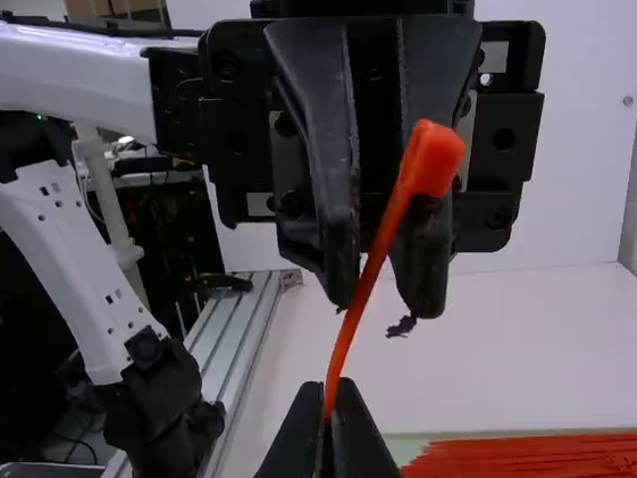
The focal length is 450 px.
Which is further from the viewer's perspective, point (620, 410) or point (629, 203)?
point (629, 203)

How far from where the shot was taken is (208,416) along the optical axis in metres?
0.517

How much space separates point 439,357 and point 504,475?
0.206 metres

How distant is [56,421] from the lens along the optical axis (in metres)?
1.811

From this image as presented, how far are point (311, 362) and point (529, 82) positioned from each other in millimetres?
596

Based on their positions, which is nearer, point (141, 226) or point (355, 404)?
point (355, 404)

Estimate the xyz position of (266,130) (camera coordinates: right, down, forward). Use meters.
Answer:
(-0.016, -0.034, 0.139)

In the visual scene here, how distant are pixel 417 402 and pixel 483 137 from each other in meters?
0.513

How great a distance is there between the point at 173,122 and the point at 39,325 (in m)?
1.848

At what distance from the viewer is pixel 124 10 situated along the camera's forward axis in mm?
2405

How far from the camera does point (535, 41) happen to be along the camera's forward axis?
13.0 centimetres

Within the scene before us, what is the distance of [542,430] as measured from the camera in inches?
19.68

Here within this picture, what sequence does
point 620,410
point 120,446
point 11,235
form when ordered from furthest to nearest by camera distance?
point 620,410 → point 120,446 → point 11,235

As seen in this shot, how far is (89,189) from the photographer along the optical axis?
1.029 metres

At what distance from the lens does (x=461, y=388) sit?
58.6 cm

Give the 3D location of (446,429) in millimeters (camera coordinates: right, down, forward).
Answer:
(154, 229, 527)

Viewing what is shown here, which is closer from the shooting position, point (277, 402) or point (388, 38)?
point (388, 38)

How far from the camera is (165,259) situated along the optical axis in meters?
1.916

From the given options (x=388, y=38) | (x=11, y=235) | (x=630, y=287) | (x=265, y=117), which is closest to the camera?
(x=388, y=38)

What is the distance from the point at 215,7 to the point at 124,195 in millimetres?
1282

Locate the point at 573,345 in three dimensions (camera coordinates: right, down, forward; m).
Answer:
(0.374, 0.156, 0.638)

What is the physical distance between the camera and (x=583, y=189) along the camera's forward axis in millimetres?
788

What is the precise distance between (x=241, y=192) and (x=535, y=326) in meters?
0.670
